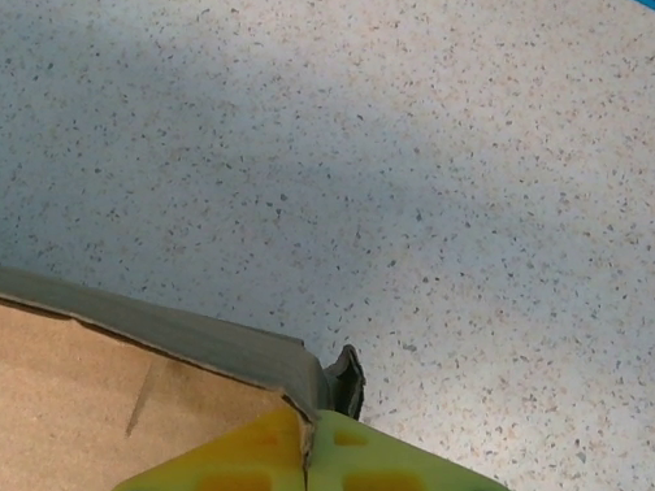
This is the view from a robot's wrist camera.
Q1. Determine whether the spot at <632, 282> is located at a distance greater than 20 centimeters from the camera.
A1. yes

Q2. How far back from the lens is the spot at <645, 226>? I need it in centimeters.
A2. 30.4

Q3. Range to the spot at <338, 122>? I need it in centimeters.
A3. 30.9

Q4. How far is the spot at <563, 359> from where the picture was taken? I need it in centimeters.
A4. 27.8

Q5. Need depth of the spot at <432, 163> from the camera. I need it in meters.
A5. 0.306

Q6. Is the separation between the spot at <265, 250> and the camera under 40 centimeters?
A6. yes

